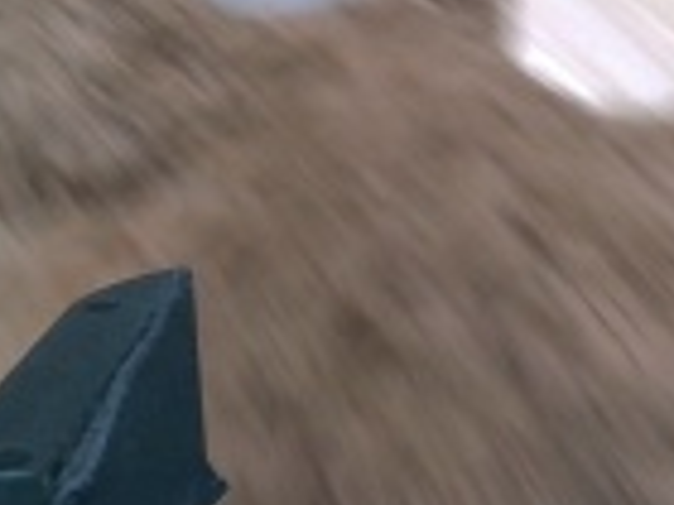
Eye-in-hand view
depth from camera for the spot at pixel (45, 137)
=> Roughly 8.8 inches from the viewpoint.
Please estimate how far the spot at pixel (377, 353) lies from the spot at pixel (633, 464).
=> My estimate is 1.8 inches.
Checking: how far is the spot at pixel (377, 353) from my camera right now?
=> That's 6.9 inches.
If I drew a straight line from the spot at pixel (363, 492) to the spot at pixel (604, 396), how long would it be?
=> Roughly 1.6 inches.
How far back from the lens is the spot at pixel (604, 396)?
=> 6.5 inches, roughly.
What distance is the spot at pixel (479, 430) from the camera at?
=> Close to 6.5 inches.
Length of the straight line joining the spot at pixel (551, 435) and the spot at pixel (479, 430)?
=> Close to 0.5 inches.
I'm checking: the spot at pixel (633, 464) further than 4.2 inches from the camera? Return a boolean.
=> True
